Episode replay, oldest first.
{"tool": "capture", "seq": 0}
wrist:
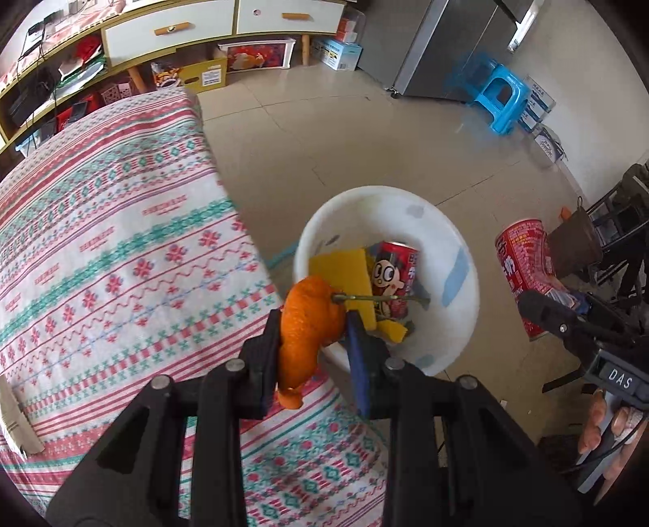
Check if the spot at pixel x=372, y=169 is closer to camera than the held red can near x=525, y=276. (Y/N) N
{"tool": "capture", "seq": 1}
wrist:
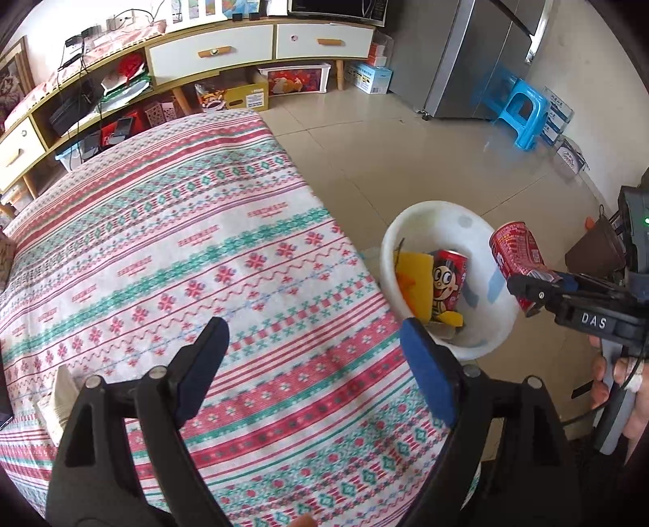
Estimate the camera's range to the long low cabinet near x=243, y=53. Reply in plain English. Roughly 69.4 cm from the viewpoint.
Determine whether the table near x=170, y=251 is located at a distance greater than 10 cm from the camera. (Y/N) Y
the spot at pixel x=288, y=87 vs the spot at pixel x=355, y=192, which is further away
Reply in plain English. The spot at pixel x=288, y=87 is further away.
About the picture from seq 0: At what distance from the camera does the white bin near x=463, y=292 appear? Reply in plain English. I'd estimate 22.9 cm.
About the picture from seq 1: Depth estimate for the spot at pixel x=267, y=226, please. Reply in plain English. Maybe 22.4 cm.
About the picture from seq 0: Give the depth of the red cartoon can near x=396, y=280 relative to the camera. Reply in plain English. Roughly 26.5 cm from the viewpoint.
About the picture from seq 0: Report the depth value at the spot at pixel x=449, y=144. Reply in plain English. I'd estimate 90.5 cm.
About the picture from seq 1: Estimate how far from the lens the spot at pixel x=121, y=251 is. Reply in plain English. The spot at pixel x=121, y=251 sits about 19.2 cm away.
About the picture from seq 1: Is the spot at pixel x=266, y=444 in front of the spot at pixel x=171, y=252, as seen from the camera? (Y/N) Y
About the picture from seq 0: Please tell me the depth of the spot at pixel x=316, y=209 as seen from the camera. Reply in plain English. That's 60.0 cm.
